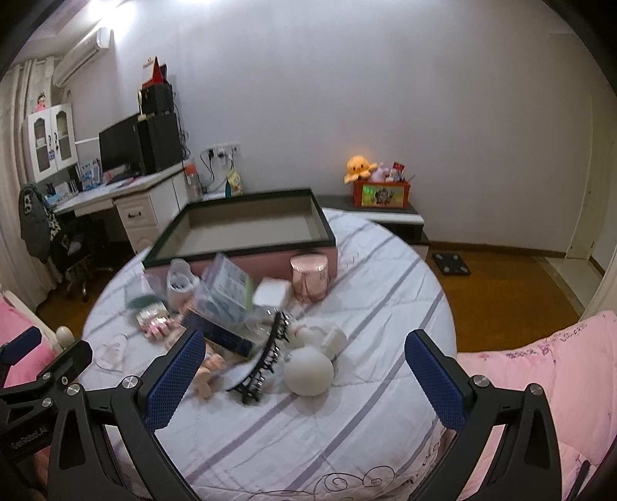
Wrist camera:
Of the two, the striped white cloth near (347, 443) and the rose-gold cylindrical tin near (309, 278), which one is farther back?
Answer:
The rose-gold cylindrical tin.
Based on this photo, what's the distance between the surface at (351, 216) and the small white square box near (272, 295) in inches?
Answer:
11.2 inches.
The surface at (409, 169): how much farther than the black toothed hair clip near (262, 362) in inches?
Answer:
46.1 inches.
Does the small white square box near (272, 295) lie farther from the camera than the surface at (351, 216)?
Answer:
No.
